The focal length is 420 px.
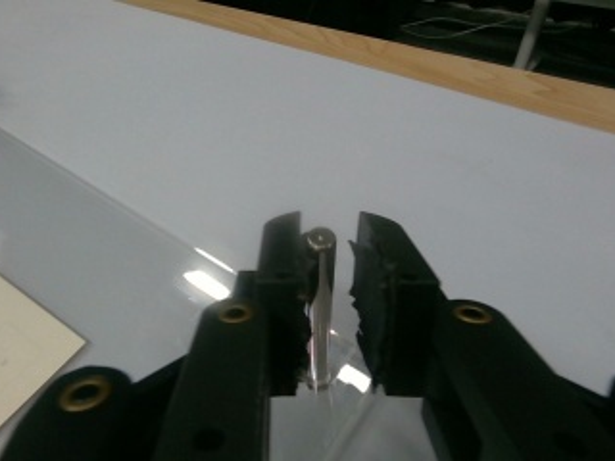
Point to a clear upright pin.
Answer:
(319, 289)

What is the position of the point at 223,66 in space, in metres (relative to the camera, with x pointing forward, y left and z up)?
(0.292, 0.059, 0.116)

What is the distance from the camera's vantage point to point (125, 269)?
17.0 centimetres

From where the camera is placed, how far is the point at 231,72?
0.285m

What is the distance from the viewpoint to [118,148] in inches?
9.00

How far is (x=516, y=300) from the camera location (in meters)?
0.155

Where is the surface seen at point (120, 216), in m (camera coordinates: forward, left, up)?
(0.192, 0.088, 0.007)

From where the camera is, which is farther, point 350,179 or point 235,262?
point 350,179

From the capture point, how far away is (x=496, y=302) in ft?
0.507

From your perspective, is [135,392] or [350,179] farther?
[350,179]

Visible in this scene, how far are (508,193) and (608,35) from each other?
6.209 ft

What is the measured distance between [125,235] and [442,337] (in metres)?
0.155

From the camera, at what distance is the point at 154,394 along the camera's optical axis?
0.200 ft

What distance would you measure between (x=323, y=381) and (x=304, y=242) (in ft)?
0.214

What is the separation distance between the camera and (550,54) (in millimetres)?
1544

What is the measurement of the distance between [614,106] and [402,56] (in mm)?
144

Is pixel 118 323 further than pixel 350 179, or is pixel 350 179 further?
pixel 350 179

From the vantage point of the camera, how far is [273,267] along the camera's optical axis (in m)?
0.080
